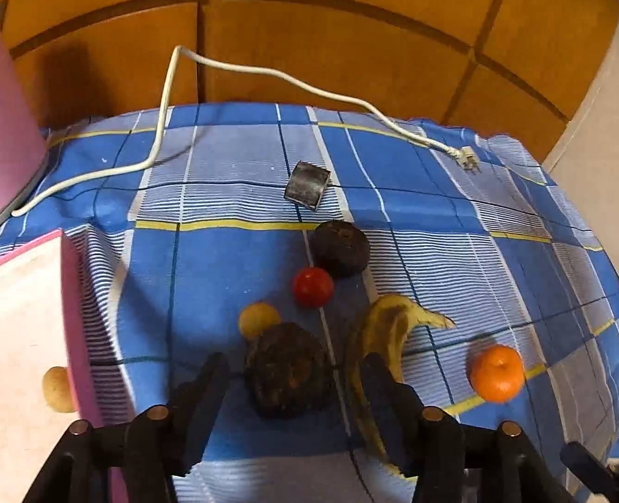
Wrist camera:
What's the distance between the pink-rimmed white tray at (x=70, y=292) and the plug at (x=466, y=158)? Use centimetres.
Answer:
45.3 centimetres
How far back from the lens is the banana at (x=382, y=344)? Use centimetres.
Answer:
14.7 centimetres
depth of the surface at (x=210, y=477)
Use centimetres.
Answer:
8.9 centimetres
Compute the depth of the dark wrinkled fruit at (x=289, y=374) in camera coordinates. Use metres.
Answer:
0.125 metres
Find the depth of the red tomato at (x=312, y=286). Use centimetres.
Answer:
16.8 centimetres
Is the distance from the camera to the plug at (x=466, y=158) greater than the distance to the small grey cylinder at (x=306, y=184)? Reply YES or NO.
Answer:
YES
